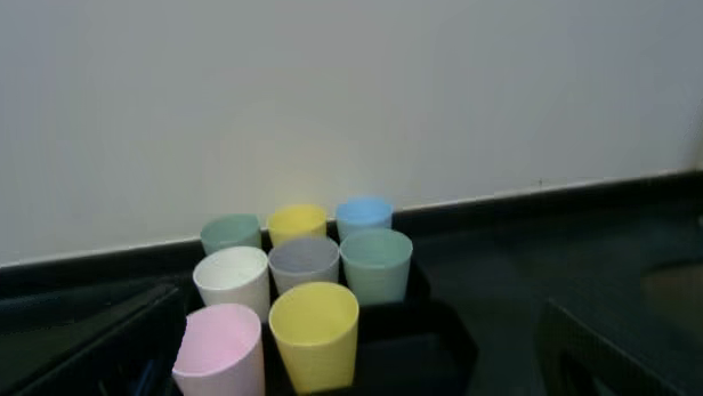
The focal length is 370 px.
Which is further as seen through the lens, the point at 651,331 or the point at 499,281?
the point at 499,281

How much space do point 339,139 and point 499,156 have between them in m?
0.24

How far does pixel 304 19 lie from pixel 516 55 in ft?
0.93

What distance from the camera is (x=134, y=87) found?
0.44m

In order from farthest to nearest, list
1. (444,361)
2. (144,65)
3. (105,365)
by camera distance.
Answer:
(144,65)
(444,361)
(105,365)

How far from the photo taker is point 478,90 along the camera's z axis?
0.51m

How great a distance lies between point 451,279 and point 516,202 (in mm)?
192

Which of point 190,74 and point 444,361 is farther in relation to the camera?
point 190,74

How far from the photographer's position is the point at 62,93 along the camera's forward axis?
0.43 m

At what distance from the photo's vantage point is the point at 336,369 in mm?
298

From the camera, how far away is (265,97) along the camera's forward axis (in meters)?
0.47

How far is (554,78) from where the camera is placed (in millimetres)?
518

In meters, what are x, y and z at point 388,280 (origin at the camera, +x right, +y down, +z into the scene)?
(0.038, 0.084, 0.376)

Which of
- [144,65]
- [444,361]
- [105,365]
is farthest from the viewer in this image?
[144,65]

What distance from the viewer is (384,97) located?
1.620 feet

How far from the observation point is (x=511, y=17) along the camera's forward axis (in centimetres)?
47.7

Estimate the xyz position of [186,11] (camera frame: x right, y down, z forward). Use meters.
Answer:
(-0.190, -0.215, 0.420)

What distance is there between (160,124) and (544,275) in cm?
52.9

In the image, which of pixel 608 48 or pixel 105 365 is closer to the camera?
pixel 105 365

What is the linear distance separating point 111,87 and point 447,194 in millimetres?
476

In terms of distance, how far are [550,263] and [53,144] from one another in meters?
0.67

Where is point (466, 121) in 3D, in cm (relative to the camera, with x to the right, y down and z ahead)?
(16.0, -10.7, 52.2)

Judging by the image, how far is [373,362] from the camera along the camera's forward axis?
361 mm
